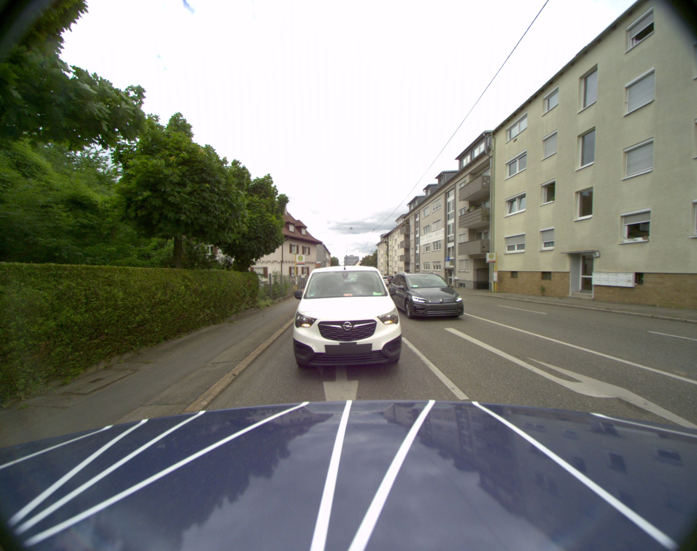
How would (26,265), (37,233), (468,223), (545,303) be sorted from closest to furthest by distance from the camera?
(37,233) < (26,265) < (545,303) < (468,223)

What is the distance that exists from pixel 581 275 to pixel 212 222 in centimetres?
1806

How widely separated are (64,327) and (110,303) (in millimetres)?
712

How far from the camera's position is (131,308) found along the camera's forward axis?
424cm

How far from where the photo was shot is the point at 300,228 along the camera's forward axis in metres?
34.2

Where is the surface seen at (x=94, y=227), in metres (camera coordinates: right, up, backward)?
(-8.62, 1.71, -8.28)

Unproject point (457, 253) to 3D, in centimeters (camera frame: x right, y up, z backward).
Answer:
(1213, 278, -2766)

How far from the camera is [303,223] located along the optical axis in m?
34.9

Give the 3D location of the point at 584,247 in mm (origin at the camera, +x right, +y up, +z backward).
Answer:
(12549, 1633, -13098)

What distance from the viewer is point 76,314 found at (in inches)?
133

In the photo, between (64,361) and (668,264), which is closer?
(64,361)

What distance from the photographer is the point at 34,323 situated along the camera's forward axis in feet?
9.60

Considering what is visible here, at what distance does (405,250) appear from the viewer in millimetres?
50287

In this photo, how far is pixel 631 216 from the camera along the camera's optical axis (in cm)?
1093

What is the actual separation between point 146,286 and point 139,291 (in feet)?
0.77

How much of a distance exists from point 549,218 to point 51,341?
20793mm

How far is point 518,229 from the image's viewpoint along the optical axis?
17.9 m

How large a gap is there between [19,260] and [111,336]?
27.1 feet

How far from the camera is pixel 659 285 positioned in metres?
10.0

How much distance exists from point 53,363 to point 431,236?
119 feet

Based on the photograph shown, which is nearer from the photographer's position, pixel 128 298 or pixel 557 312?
pixel 128 298

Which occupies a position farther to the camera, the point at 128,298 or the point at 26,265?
the point at 26,265

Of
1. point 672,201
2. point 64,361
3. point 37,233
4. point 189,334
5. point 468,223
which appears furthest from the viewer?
point 468,223
